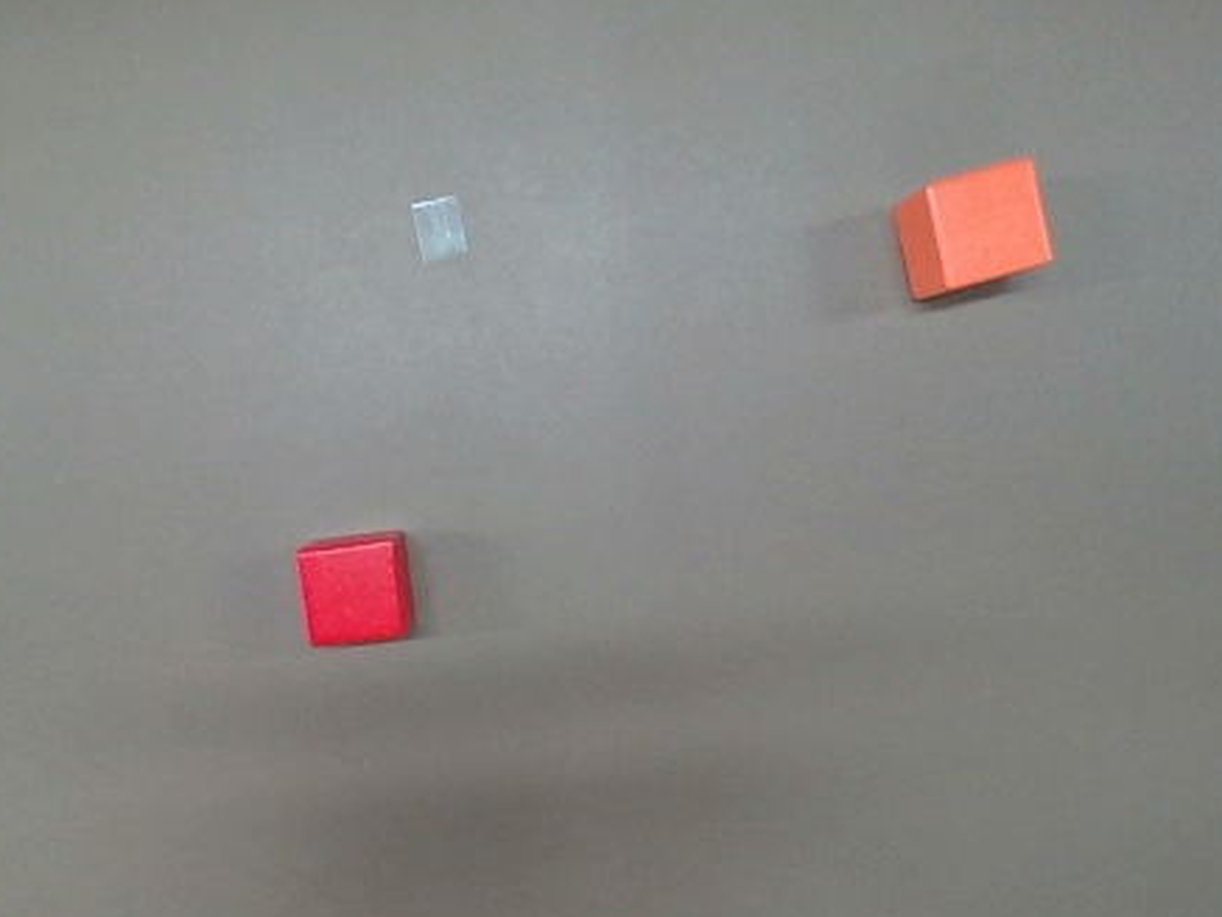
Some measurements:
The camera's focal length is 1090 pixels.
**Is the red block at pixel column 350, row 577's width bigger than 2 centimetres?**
yes

